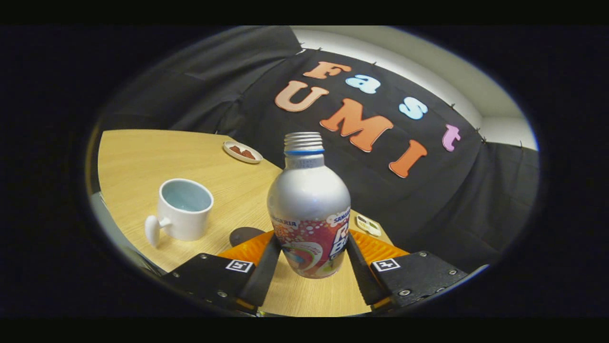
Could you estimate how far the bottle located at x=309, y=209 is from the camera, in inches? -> 3.8in
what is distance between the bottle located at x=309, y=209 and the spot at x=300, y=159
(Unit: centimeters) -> 3.9cm
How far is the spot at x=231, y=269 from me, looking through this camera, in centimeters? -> 6.2cm
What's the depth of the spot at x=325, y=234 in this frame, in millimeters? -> 103mm
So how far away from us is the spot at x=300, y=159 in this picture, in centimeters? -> 10.5cm
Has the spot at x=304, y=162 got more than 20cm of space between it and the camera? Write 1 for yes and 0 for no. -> 0
